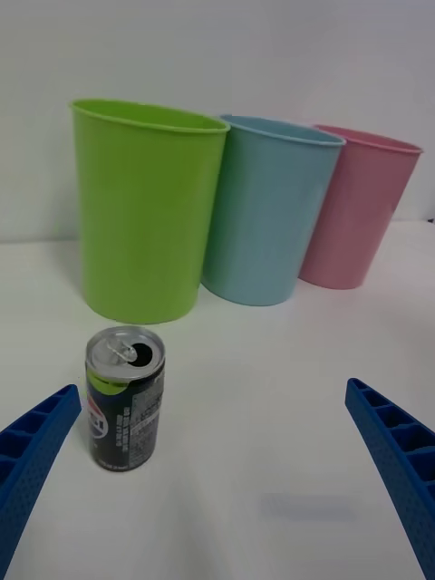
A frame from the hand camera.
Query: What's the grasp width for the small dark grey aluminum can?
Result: 50 mm
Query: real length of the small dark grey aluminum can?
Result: 110 mm
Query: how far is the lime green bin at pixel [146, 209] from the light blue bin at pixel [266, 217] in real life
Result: 149 mm
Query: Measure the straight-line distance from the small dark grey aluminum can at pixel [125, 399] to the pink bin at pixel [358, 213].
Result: 423 mm
